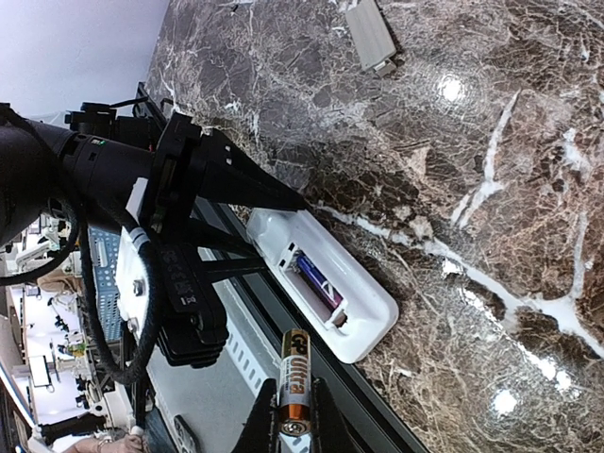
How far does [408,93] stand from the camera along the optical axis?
0.158m

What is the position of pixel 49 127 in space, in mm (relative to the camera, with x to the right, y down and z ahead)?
(-146, -60, 150)

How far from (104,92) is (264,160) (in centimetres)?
53.8

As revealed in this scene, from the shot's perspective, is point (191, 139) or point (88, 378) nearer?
point (191, 139)

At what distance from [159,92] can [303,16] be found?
0.349 meters

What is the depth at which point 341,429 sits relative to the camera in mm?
64

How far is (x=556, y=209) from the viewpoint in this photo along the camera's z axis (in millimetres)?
106

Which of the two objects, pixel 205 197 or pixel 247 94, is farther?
pixel 247 94

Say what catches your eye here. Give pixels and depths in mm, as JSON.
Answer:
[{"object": "remote", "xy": [327, 283], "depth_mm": 186}]

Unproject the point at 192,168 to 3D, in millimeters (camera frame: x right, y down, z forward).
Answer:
(-51, -29, 154)

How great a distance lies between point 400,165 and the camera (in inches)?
6.54

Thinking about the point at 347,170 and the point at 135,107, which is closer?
the point at 347,170

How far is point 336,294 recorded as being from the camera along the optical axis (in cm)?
18.0

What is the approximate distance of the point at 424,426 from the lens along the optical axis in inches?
6.03

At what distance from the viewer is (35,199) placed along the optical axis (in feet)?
0.385

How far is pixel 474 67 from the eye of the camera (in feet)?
0.420

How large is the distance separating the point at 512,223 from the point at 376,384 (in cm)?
12.5

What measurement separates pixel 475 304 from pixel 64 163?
22.6cm
